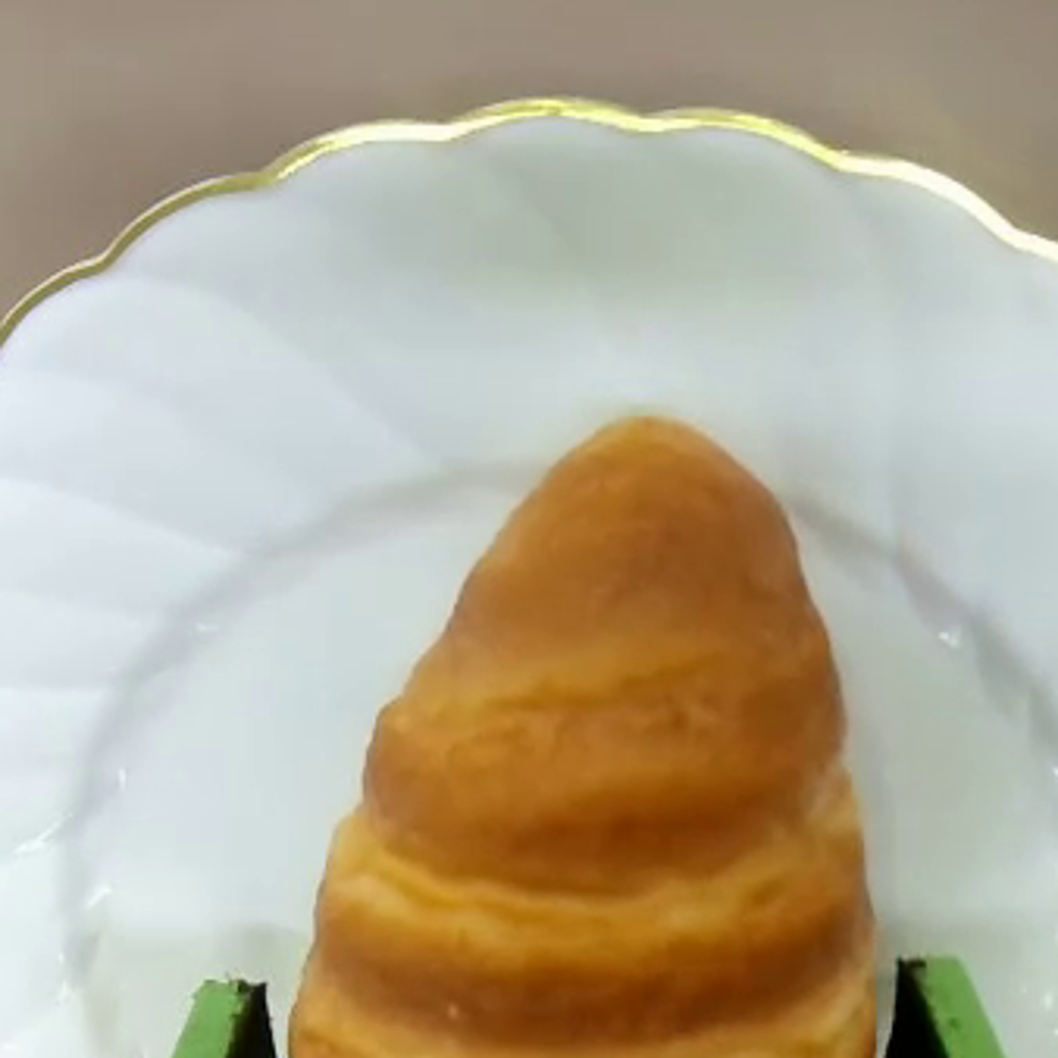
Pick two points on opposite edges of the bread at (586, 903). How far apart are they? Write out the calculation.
Actual span ≈ 5.7 cm
Endpoints: (317, 903), (868, 903)
Span in pixels = 868 - 317 = 551 px
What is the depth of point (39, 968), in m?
0.143
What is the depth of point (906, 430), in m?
0.107
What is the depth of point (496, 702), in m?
0.104
